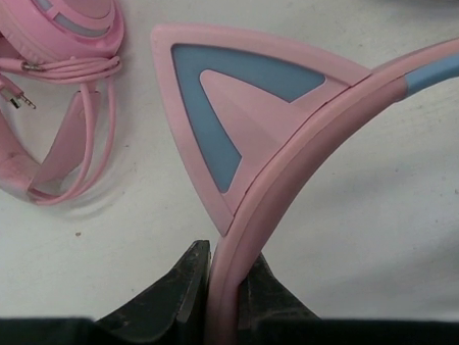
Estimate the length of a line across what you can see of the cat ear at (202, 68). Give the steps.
Physical size ≈ 4.1 cm
Edge pixels: (156, 26), (285, 143)
Size in the image = √((285 - 156)² + (143 - 26)²) = 174 px
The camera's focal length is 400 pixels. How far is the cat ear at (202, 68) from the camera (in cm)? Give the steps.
Distance = focal length · physical size / size in the image = 400 · 4.1 / 174 = 9.4 cm
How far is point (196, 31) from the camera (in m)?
0.093
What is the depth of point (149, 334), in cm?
6.8
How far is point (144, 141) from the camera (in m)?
0.356
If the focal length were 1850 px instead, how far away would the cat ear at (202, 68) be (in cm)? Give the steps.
Distance = focal length · physical size / size in the image = 1850 · 4.1 / 174 = 43.6 cm
